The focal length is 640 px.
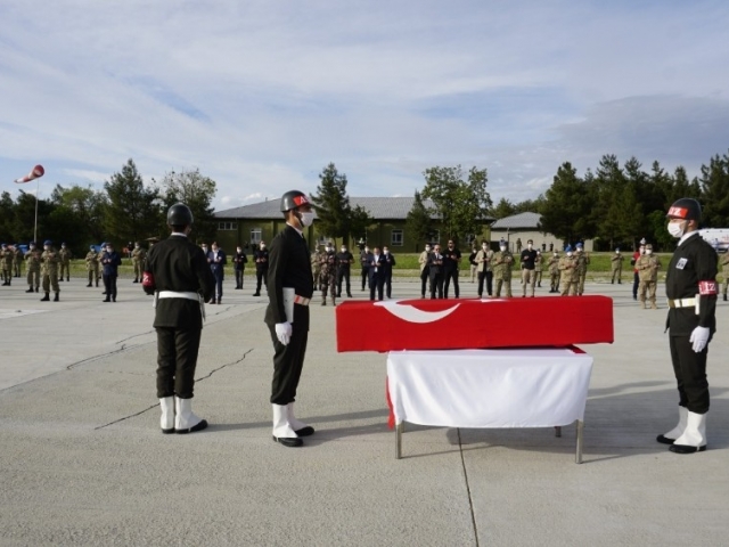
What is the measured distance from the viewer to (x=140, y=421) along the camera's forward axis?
5.93 m

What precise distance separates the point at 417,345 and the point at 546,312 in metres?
1.03

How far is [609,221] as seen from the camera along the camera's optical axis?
6793 cm

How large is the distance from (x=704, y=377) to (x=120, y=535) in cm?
452

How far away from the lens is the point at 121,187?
2737 inches

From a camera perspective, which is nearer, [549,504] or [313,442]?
[549,504]

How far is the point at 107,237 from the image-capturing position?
74.6 metres

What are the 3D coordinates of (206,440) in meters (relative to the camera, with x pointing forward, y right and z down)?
(5.37, -1.32, 1.39)

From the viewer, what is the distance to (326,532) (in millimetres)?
3599

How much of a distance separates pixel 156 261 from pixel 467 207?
6627 centimetres

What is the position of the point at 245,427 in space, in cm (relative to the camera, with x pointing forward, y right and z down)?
(576, -107, 139)

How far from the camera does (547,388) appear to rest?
15.6 feet

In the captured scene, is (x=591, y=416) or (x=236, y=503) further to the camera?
(x=591, y=416)

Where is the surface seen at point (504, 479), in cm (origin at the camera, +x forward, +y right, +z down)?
(447, 98, 144)

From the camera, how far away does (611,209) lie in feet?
223

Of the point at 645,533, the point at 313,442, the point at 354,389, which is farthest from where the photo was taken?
the point at 354,389

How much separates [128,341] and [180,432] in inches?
227

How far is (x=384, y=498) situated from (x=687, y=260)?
3.28m

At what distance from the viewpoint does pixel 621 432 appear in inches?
222

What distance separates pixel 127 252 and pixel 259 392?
2424 inches

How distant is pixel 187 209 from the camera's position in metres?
6.00

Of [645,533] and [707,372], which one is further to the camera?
[707,372]

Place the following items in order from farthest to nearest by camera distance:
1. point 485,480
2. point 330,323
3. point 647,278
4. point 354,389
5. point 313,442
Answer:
point 647,278, point 330,323, point 354,389, point 313,442, point 485,480
